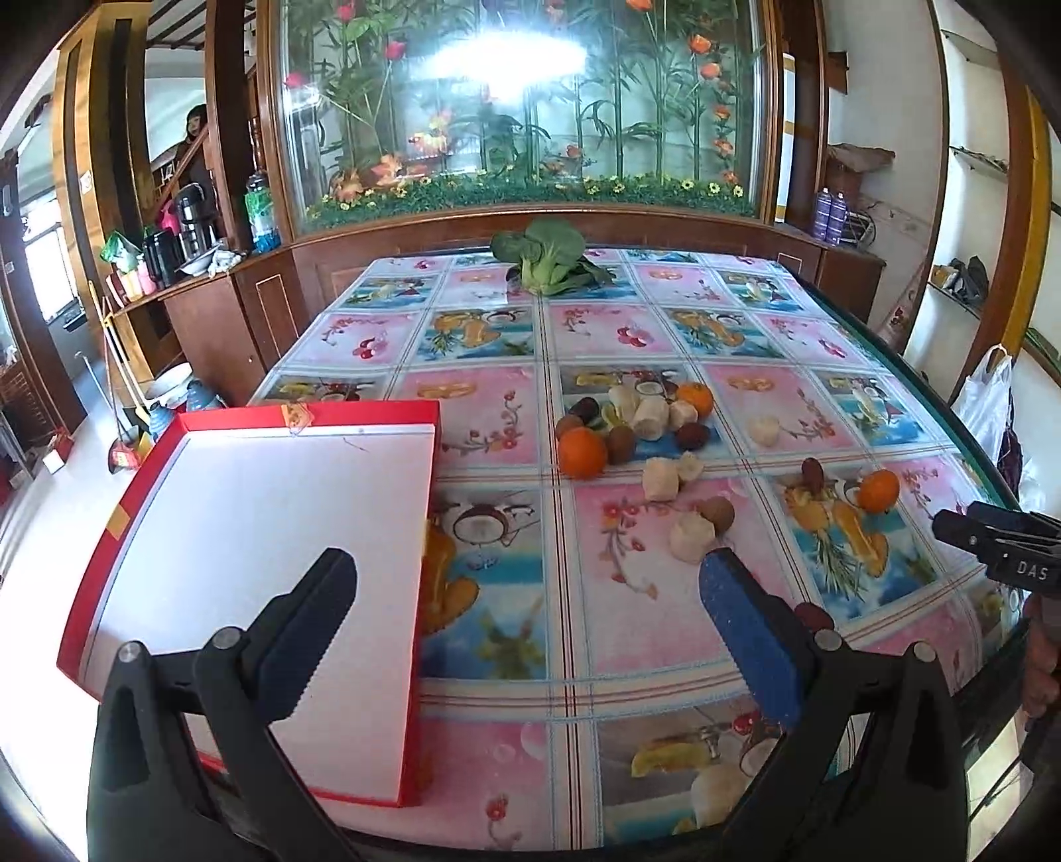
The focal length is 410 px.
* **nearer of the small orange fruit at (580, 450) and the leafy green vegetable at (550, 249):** the small orange fruit
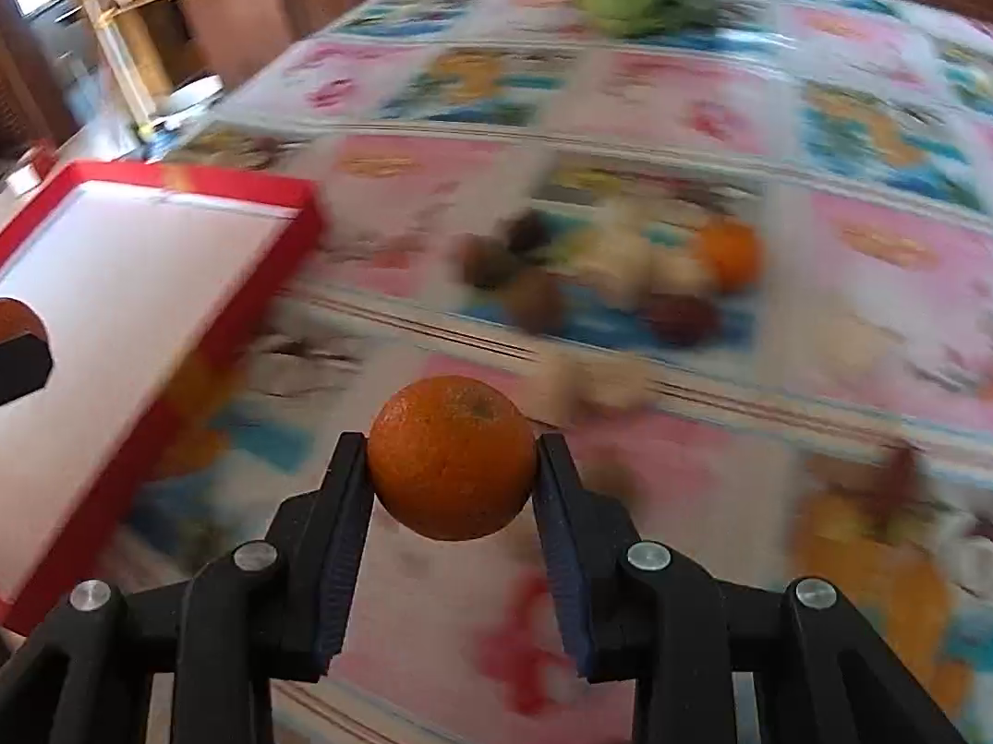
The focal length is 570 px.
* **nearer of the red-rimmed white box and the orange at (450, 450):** the orange
